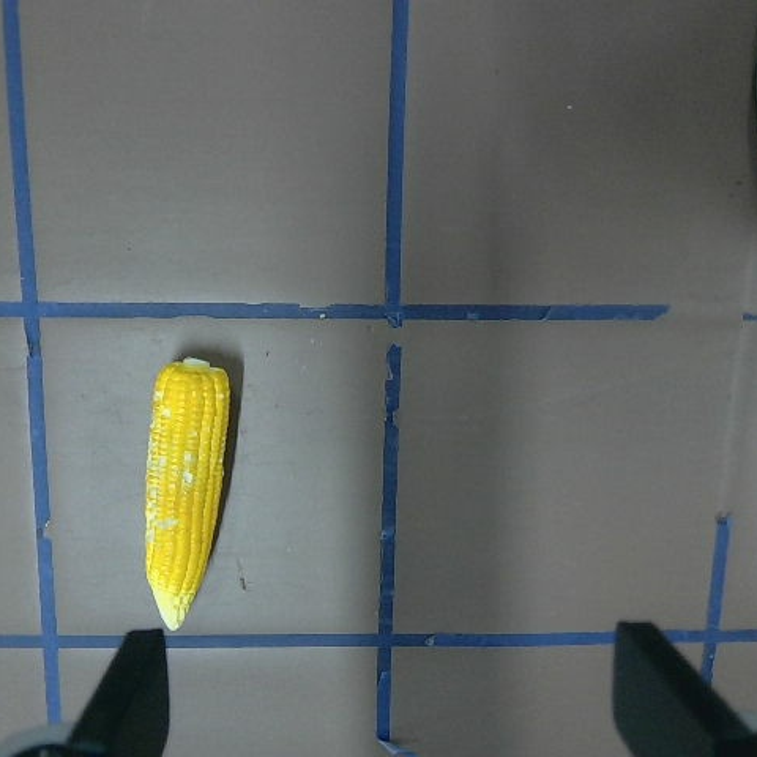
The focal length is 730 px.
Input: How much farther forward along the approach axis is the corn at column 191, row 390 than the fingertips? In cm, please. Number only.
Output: 28.9
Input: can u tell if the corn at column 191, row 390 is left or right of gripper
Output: left
